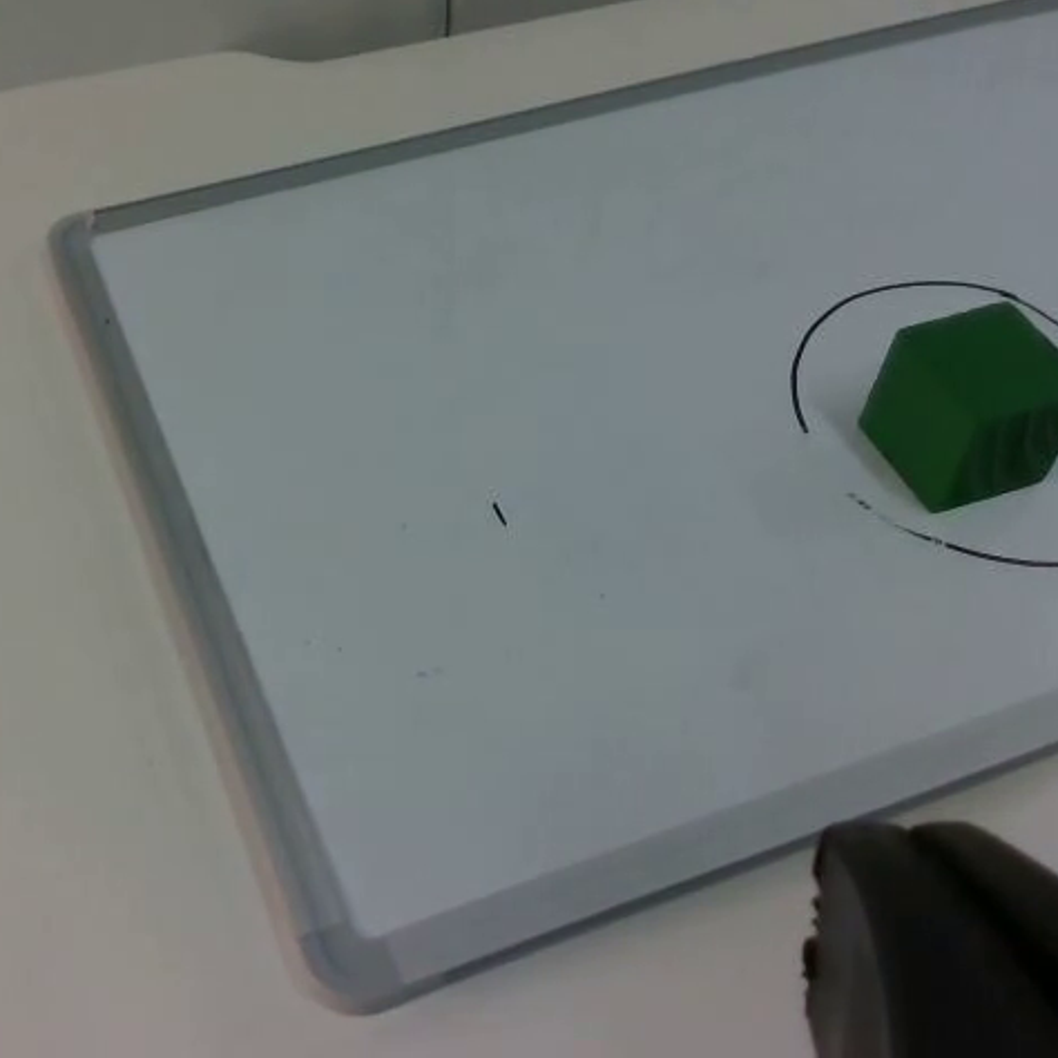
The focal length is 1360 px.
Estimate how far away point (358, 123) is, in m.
0.687
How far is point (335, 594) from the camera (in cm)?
48.3
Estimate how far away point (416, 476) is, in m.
0.520
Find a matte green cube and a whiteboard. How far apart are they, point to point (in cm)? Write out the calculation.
Matte green cube: pixel (967, 411), depth ≈ 47.2 cm
Whiteboard: pixel (565, 628), depth ≈ 47.2 cm
Difference in the image plane ≈ 15.6 cm
Depth difference = 47.2 − 47.2 = 0.0 cm
Straight-line distance = √(difference in the image plane² + depth difference²) = √(15.6² + 0.0²) = 15.6 cm
